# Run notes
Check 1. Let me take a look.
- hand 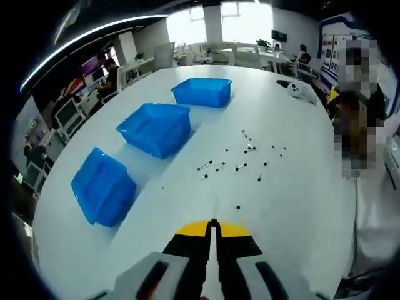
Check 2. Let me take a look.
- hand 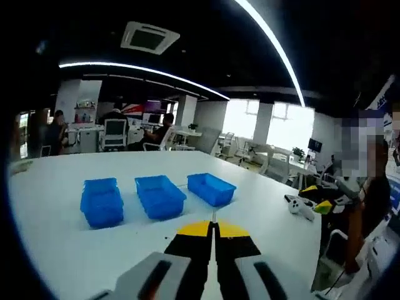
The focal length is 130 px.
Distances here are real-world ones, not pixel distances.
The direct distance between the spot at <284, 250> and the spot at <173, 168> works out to 25.9 in.
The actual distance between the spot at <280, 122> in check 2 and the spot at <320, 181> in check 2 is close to 108.4 in.
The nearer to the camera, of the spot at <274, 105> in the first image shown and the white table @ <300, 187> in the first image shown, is the white table @ <300, 187> in the first image shown.
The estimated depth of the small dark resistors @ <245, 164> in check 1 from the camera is 9.3 in.
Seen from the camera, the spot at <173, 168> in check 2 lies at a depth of 28.8 in.
